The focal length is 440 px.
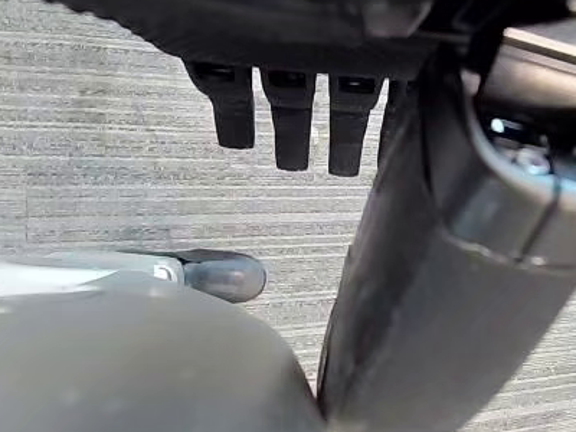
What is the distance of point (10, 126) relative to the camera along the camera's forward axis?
667 mm

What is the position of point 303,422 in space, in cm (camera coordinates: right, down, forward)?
(0.4, 5.1, 11.6)

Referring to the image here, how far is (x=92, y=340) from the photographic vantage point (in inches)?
5.07

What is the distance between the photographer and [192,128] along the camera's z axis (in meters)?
0.67

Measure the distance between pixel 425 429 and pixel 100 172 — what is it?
0.65 metres

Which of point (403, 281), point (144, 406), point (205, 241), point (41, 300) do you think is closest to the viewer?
point (403, 281)

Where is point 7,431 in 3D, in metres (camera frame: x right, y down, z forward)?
(-0.052, 0.041, 0.099)

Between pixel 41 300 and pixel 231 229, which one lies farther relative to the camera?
pixel 231 229

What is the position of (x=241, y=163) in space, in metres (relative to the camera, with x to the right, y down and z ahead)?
(-0.067, -0.079, 0.671)

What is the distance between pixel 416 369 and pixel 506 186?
3.9cm

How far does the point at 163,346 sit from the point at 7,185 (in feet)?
2.09

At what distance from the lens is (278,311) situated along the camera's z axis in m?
0.66

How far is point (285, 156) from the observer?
0.17m

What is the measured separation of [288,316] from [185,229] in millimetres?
192

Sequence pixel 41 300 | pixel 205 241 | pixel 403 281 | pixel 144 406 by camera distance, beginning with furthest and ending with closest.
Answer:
pixel 205 241
pixel 41 300
pixel 144 406
pixel 403 281

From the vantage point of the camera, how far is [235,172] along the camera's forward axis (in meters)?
0.67

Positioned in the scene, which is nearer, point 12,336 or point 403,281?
point 403,281

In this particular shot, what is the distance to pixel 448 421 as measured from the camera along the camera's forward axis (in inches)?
3.15

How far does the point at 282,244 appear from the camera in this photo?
666 mm

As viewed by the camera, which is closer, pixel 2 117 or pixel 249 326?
pixel 249 326

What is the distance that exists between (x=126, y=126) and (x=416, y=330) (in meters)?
0.67

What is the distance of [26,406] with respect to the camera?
107 mm

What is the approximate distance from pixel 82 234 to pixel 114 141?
0.432ft
